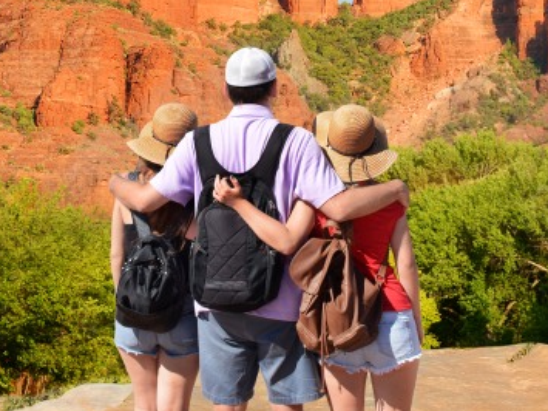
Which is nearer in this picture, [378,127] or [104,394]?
[378,127]

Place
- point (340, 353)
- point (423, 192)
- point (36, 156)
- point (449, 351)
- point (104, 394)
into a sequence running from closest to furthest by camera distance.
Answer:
point (340, 353) < point (104, 394) < point (449, 351) < point (423, 192) < point (36, 156)

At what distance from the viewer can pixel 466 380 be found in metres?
12.8

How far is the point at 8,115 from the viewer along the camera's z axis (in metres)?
71.6

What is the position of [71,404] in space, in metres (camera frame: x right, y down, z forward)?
(-1.93, 1.90, 11.03)

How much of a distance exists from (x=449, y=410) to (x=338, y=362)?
5.47 metres

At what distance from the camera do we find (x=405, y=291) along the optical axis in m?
6.26

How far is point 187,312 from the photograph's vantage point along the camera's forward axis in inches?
260

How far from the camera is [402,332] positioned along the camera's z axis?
6.24 meters

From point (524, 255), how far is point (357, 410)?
2069 centimetres

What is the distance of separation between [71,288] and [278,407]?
14.4 meters

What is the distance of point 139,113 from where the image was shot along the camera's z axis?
75791 millimetres

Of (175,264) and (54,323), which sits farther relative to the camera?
(54,323)

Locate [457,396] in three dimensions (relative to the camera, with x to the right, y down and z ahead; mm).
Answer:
(1939, 2004, 11980)

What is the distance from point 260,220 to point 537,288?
21.0m

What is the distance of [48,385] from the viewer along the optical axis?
20.2 m

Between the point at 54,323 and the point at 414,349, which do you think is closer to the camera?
the point at 414,349

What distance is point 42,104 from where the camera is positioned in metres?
71.9

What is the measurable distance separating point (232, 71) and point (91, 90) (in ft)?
226

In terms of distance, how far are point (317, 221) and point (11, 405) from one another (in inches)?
379

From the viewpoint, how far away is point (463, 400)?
464 inches

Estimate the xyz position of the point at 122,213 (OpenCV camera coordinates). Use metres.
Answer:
(-0.90, 0.05, 6.76)

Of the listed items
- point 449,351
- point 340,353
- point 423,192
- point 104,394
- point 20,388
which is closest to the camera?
point 340,353
